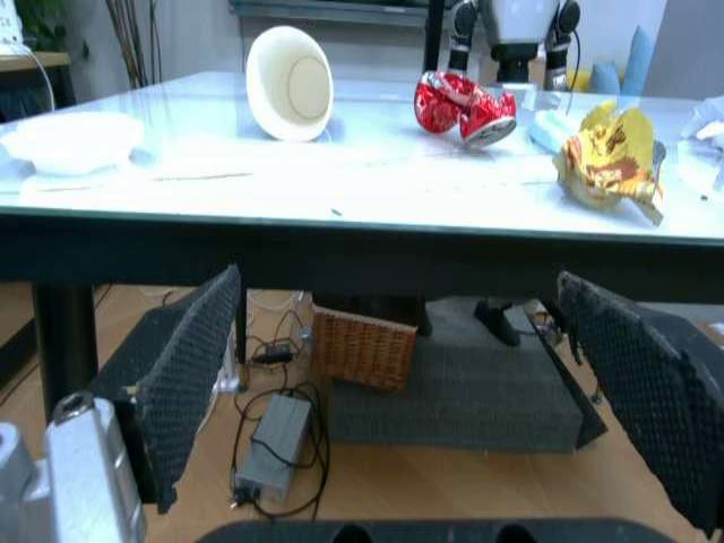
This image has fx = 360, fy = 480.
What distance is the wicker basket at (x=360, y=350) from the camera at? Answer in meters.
1.056
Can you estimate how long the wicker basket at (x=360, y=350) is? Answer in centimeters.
28.3
